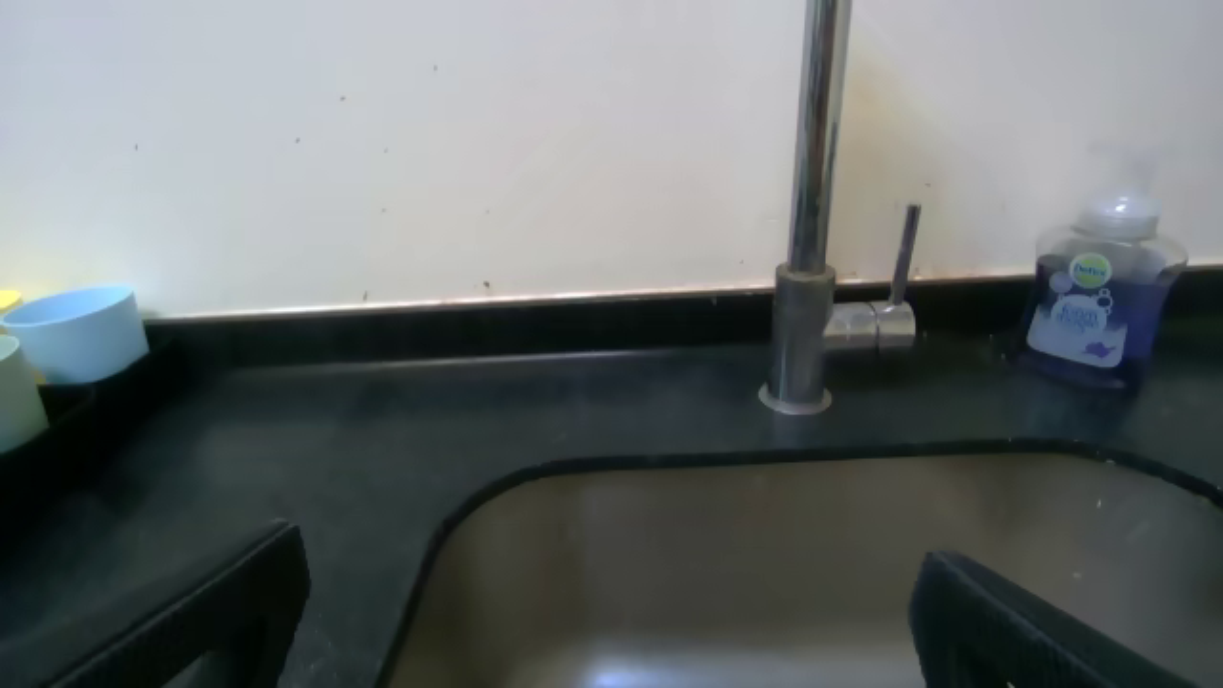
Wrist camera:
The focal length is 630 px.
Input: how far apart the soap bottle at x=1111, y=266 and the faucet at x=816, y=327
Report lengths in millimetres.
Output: 232 mm
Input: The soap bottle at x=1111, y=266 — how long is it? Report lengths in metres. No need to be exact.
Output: 0.14 m
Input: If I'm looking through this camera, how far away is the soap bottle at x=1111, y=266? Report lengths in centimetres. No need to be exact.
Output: 45 cm
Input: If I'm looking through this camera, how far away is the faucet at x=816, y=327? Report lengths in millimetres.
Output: 417 mm
